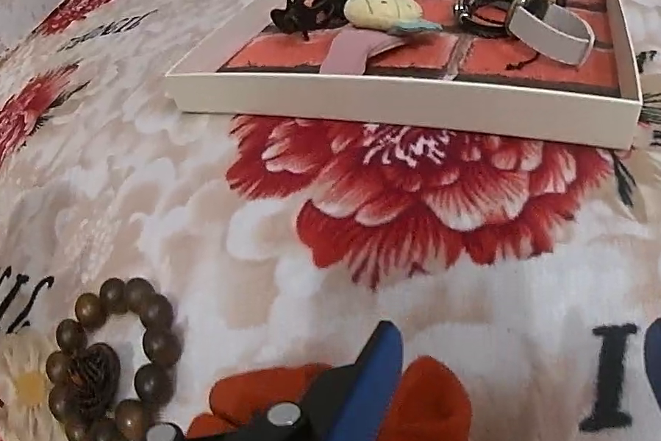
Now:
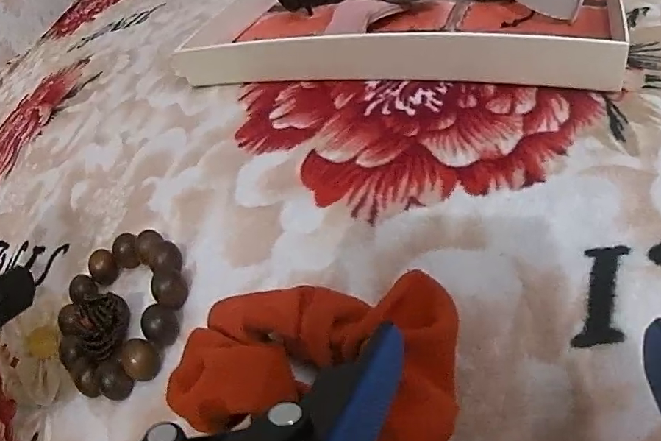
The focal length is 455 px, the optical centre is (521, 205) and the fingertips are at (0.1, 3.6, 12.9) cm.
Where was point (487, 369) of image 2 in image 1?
out of view
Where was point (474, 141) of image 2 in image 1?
[479, 202]
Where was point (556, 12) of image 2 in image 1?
[563, 56]
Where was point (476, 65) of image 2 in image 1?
[481, 116]
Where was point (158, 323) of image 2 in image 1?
[152, 385]
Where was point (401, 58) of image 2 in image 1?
[402, 107]
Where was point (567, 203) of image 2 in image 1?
[576, 277]
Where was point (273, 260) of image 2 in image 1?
[271, 325]
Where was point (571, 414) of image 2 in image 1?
out of view
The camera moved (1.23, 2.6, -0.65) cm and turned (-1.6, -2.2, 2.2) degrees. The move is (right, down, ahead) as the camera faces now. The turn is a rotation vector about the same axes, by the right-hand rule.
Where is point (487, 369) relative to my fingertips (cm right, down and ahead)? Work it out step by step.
Same point in image 1: out of view, so can't triangulate
Depth ≈ 15.1 cm
Right of the camera ≈ -1.2 cm
Down from the camera ≈ 5.7 cm
From the fingertips = (right, down, depth) − fingertips = (-1.2, 5.7, 15.1) − (0.1, 3.6, 12.9) = (-1.3, 2.1, 2.2) cm
Is that point where the fingertips would close? no
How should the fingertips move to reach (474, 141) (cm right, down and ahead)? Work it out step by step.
Same point in image 1: (479, 202)
Lens distortion: small
Without the rotation = (479, 202) rotated by (1.6, 2.2, -2.2) degrees = (496, 191)
Parallax in y = 191 − 141 = 50 px
Pixels from centre = 191 − 205 = -14 px
Depth = (focal length × move down − pixels from centre × move ahead) ÷ parallax = (455 × 2.6 − (-14) × (-0.65)) ÷ 50 = (1183 − 9.1) ÷ 50 = 1173.9 ÷ 50 = 23.5 cm
Right of the camera = (x − centre x) × depth ÷ focal length = (474 − 521) × 23.5 ÷ 455 = -2.4 cm
Down from the camera = (y − centre y) × depth ÷ focal length = (141 − 205) × 23.5 ÷ 455 = -3.3 cm
From the fingertips = (right, down, depth) − fingertips = (-2.4, -3.3, 23.5) − (0.1, 3.6, 12.9) = (-2.5, -6.9, 10.6) cm
Is that point where the fingertips would close? no
